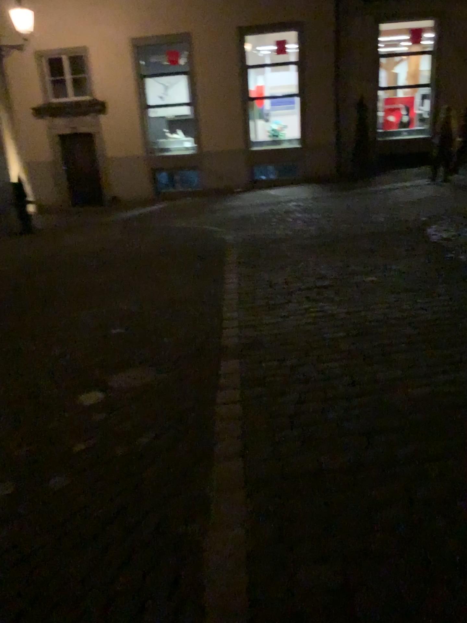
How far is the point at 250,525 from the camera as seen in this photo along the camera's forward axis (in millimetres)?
1981

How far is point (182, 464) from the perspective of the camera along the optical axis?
7.94ft

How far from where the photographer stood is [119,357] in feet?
12.3

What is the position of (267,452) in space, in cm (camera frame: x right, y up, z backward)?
(16, -69, -243)

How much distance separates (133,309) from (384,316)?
2268 millimetres

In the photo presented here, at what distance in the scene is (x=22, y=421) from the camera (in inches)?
114

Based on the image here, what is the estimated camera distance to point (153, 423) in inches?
110

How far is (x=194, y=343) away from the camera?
3912 millimetres

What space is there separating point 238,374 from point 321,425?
81 cm

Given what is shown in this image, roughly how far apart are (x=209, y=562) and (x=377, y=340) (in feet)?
6.91

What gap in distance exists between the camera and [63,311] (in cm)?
493

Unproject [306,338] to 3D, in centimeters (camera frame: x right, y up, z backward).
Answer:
(53, -24, -373)

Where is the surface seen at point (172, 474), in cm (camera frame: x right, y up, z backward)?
(-27, -77, -235)

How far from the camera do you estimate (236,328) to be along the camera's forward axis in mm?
4102

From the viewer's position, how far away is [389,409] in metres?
2.66

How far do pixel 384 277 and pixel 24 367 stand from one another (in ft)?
10.6
